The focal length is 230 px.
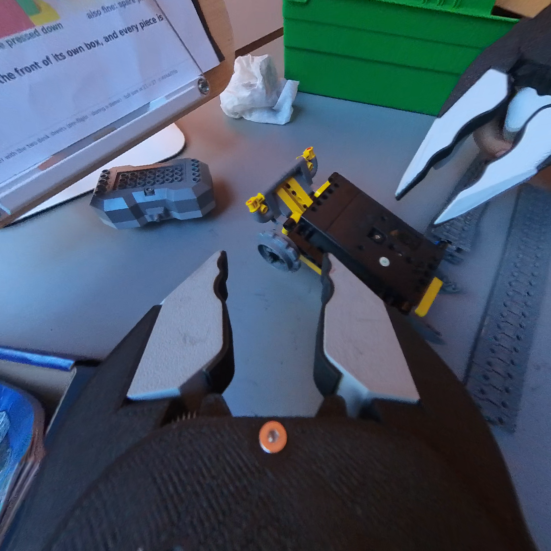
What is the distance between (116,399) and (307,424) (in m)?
0.05

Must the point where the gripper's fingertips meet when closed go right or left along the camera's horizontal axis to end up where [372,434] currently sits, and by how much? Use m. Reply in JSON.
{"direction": "right", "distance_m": 0.021}

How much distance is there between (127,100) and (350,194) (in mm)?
194

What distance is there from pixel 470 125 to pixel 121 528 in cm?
27.5

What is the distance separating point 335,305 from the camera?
0.301 feet

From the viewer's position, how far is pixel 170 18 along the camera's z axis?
0.19 m

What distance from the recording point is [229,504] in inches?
1.61

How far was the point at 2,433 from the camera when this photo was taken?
5.68 inches

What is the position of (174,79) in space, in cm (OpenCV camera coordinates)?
(-8.9, -17.2, 20.4)

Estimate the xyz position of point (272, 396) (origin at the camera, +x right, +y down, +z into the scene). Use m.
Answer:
(-0.002, 0.093, 0.177)

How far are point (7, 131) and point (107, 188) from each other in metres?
0.06

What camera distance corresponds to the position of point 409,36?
0.852 ft

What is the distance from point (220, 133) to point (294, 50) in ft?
0.46

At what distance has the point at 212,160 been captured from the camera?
10.93 inches

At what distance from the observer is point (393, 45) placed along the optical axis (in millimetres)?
269

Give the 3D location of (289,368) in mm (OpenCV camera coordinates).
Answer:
(12, 75, 186)

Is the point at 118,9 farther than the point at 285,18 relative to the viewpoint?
No

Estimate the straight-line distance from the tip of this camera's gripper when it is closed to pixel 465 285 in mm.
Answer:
198

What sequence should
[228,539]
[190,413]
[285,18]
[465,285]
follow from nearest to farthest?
[228,539], [190,413], [465,285], [285,18]

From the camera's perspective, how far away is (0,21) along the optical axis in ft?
0.45

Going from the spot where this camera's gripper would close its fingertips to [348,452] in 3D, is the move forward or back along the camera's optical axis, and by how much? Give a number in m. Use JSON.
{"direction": "back", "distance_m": 0.105}

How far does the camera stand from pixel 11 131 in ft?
0.49

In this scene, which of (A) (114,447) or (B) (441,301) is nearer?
(A) (114,447)

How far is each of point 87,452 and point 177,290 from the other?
58 mm

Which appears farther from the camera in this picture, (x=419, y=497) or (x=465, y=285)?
(x=465, y=285)

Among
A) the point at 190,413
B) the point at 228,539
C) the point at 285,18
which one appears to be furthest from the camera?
the point at 285,18

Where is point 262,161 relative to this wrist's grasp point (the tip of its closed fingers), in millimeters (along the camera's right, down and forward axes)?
(-15, -122, 127)
